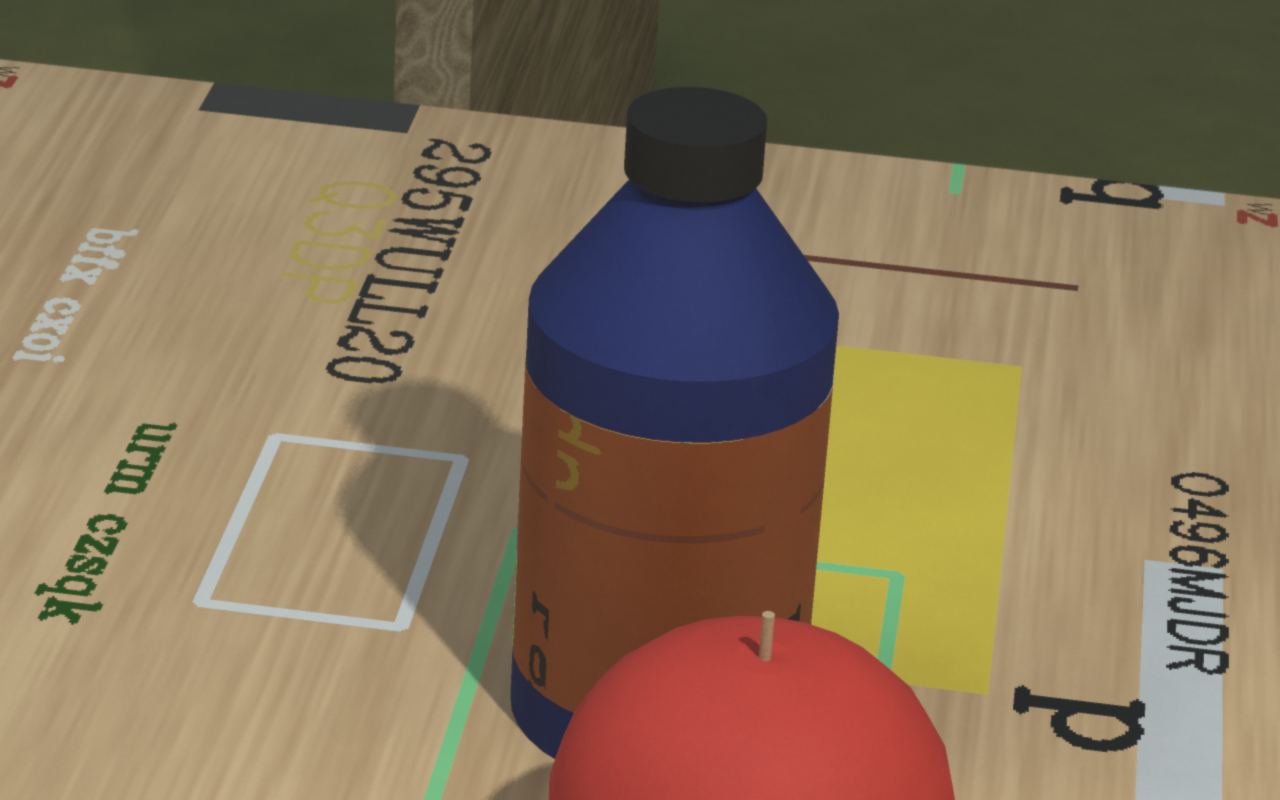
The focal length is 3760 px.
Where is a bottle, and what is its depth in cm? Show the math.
Pixel: (668, 411)
Opposite edges: (523, 417), (828, 433)
Apparent size = sqrt((828 - 523)^2 + (433 - 417)^2) = 305 px
Actual size: about 6.7 cm
Distance = focal length * actual size / apparent size = 3760 * 6.7 / 305 = 82.6 cm
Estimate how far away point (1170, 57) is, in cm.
274.4
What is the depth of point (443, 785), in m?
0.841
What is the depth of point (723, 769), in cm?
73.2
